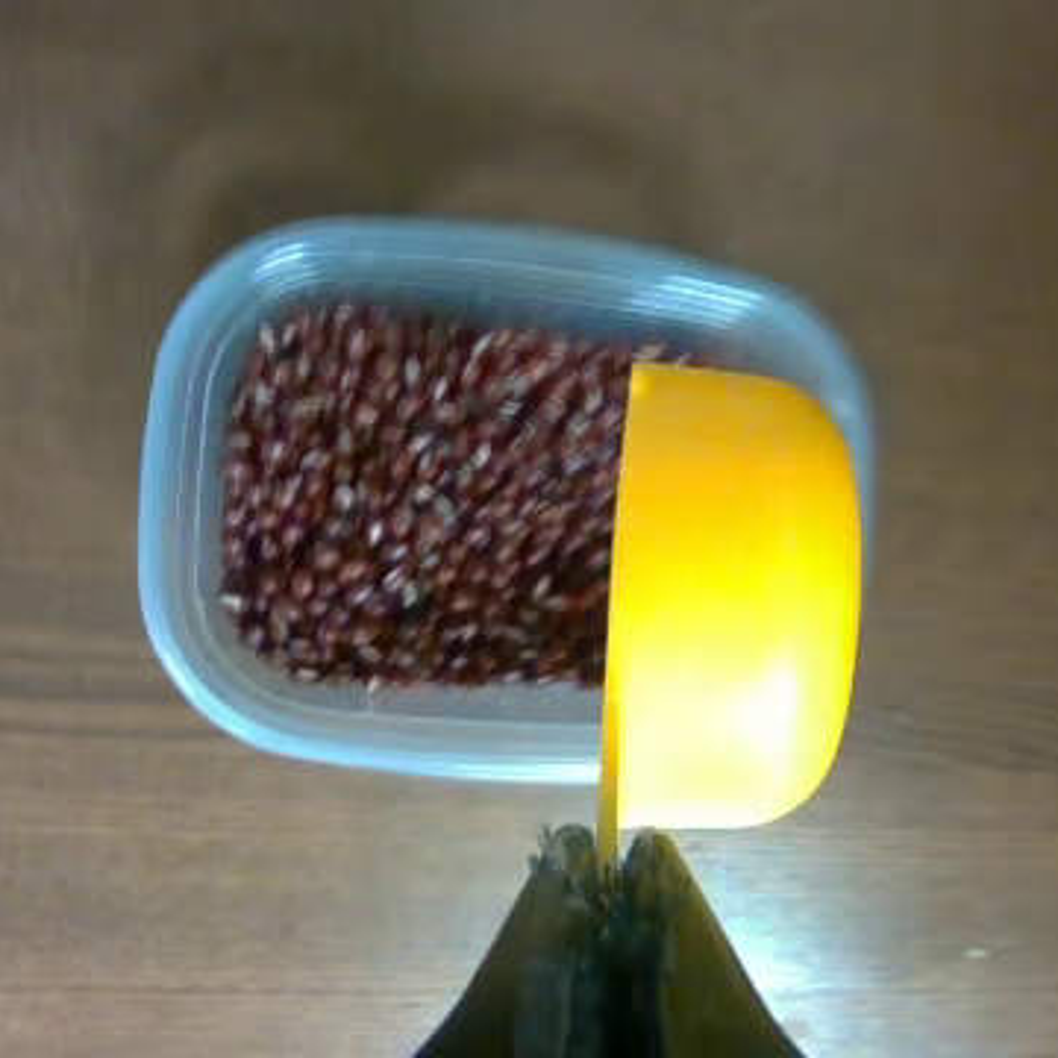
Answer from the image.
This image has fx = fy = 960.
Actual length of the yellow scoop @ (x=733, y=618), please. 49 millimetres
